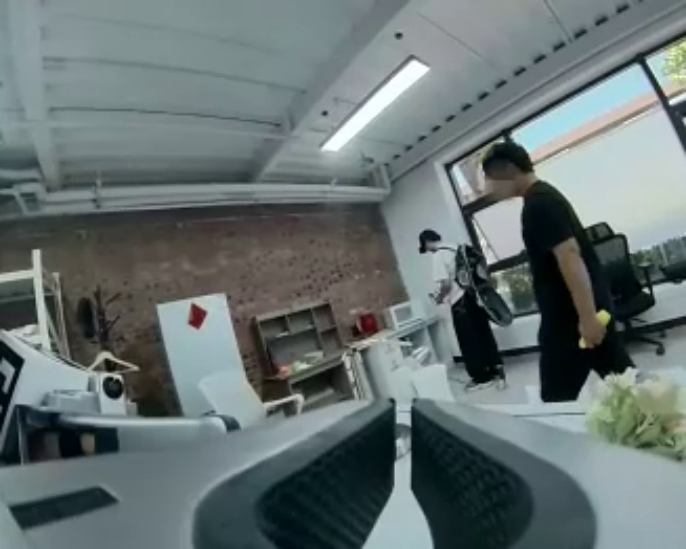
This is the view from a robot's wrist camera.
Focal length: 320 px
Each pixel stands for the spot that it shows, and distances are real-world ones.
Q: From pixel (351, 256), how far is pixel (617, 265)? Reply in plain English.
A: Just about 3.01 meters.
Q: From pixel (536, 311), how far is pixel (611, 97)? Reply in plain English.
A: Just about 2.55 meters.
Q: From pixel (129, 193), how far is pixel (517, 3)? Reply in plain English.
A: Just about 3.48 meters.
Q: What depth does the camera see pixel (536, 311) at? Reply in plain English.
A: Around 3.27 meters.
Q: how far away is pixel (617, 265) from the camera in this shot
Reply in plain English.
A: Somewhere near 2.14 meters.
Q: Pixel (296, 110) and pixel (351, 256): which one is nearer to the camera? Reply in plain English.
A: Pixel (296, 110) is in front.
Q: pixel (611, 97) vs pixel (517, 3), which is further away
Reply in plain English.
A: It's pixel (611, 97).
Q: How far away from the viewer does pixel (129, 193) sit? Reply in plain English.
A: Somewhere near 2.48 meters.
